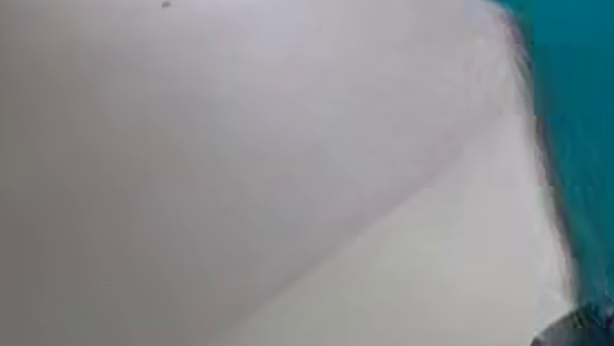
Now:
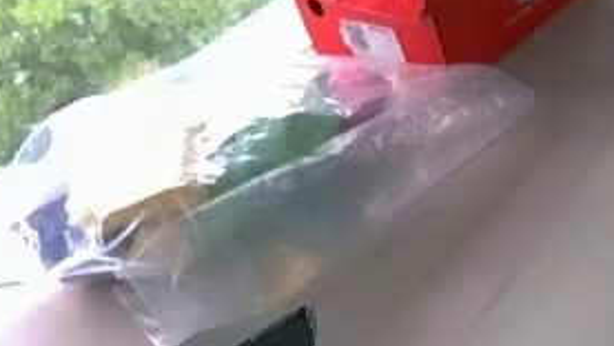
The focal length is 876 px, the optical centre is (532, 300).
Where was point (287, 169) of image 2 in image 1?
out of view
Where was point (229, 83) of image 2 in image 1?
out of view
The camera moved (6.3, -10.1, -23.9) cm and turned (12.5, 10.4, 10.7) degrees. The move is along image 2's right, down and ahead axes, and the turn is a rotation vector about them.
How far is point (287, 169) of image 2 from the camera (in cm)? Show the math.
Match in image 1: out of view, so can't triangulate
Depth ≈ 50.2 cm
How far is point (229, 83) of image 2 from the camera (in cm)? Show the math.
Match in image 1: out of view, so can't triangulate
Depth ≈ 54.1 cm
